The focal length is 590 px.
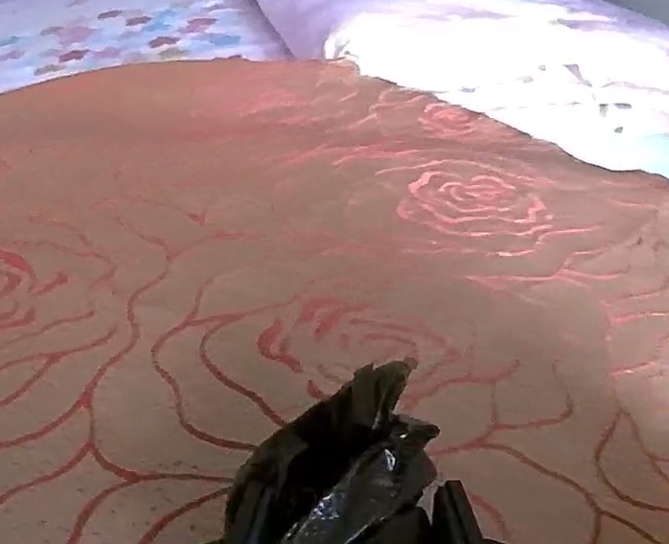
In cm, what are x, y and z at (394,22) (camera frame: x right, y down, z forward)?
(7.0, -30.4, 67.0)

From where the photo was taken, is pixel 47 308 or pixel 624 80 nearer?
pixel 47 308

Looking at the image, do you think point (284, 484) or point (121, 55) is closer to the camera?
point (284, 484)

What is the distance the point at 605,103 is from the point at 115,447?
872 mm

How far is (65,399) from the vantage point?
164 mm

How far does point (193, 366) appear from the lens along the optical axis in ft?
0.592

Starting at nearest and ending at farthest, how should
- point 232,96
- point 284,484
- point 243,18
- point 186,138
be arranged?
point 284,484 < point 186,138 < point 232,96 < point 243,18

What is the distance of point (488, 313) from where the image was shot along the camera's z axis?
0.218 meters

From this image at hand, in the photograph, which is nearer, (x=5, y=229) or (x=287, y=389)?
(x=287, y=389)

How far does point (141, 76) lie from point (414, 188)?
23.6 cm

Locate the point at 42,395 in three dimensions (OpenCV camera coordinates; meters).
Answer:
(-0.090, 0.035, 0.163)

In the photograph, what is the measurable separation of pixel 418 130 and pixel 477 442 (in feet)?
0.791

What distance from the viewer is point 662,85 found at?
0.843 meters

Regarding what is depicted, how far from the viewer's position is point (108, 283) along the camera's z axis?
0.206m

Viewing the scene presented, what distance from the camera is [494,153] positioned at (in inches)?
13.20

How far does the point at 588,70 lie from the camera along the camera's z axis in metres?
0.775

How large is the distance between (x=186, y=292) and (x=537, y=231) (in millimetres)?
163

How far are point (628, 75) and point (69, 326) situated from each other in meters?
0.889

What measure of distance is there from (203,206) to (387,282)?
0.087 meters

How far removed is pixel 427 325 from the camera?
0.684 feet

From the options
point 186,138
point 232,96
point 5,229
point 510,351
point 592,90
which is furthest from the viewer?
point 592,90

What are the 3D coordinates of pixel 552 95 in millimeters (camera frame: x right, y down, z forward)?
(302, -257, 772)

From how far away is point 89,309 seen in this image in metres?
0.194
